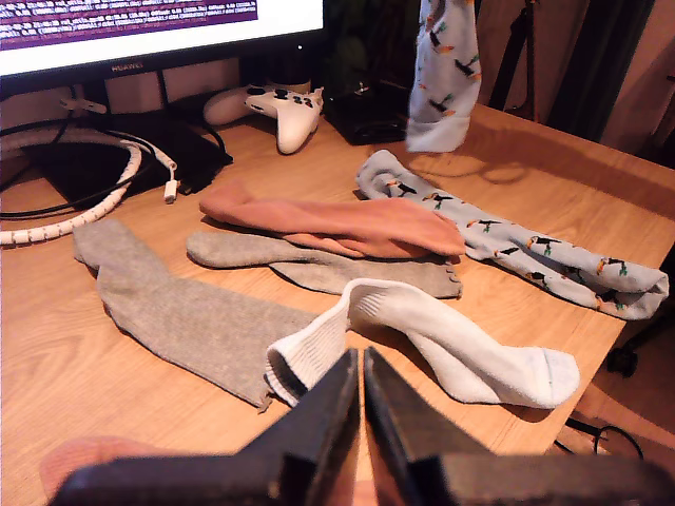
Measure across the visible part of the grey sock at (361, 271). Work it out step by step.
Real span: about 23.7 cm
Edges: (189, 252), (460, 283)
Span in the image = sqrt((460 - 189)^2 + (283 - 252)^2) = 273 px
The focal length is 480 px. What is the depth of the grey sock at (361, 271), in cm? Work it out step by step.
Distance from the camera = focal length * real span / span in the image = 480 * 23.7 / 273 = 41.7 cm
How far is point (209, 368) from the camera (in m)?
0.327
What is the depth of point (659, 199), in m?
0.582
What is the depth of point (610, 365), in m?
1.371
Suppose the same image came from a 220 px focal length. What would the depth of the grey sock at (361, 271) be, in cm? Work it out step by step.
Distance from the camera = focal length * real span / span in the image = 220 * 23.7 / 273 = 19.1 cm
